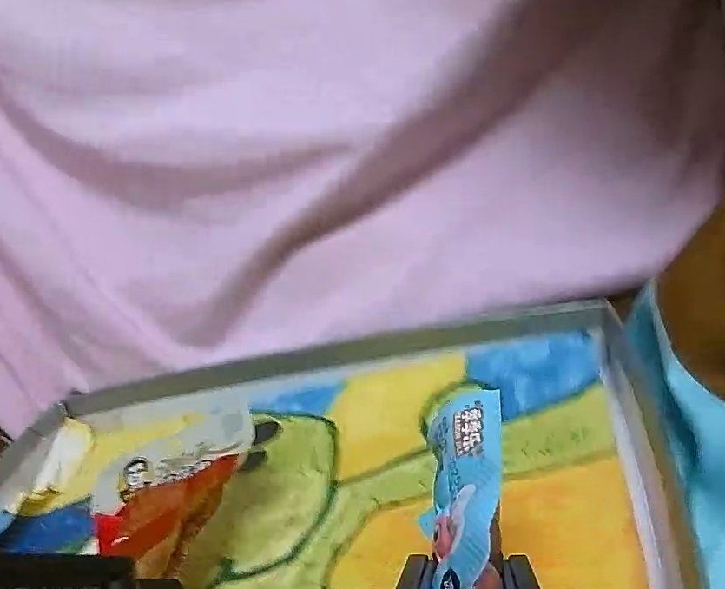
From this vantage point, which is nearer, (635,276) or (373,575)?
(373,575)

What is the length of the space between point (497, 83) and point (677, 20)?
0.434 feet

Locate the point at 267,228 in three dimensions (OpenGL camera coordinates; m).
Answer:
(-0.054, 0.038, -0.366)

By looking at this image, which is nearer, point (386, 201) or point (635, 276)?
point (635, 276)

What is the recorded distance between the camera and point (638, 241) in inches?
12.97

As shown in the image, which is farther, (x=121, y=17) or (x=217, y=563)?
(x=121, y=17)

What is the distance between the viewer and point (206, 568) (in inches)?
9.73

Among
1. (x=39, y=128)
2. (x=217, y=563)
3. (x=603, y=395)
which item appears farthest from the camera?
(x=39, y=128)

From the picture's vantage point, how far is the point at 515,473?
0.813 ft

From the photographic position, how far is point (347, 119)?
1.167 ft

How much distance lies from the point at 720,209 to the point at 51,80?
0.404m

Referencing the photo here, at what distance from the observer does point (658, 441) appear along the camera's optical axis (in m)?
0.195

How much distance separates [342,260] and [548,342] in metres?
0.124

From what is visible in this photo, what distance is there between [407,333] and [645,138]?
182 millimetres

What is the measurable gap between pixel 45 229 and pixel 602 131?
0.349 metres

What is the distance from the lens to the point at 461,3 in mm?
356

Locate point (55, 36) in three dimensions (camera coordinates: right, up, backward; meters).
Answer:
(-0.214, 0.183, -0.387)

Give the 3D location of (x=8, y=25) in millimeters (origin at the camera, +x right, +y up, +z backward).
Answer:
(-257, 201, -387)

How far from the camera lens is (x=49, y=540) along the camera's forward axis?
0.996 ft

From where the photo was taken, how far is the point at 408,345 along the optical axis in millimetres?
339

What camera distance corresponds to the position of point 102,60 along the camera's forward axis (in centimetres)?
38.6

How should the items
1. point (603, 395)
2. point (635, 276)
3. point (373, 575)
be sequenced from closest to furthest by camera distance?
point (373, 575)
point (603, 395)
point (635, 276)

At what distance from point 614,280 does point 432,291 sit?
97mm
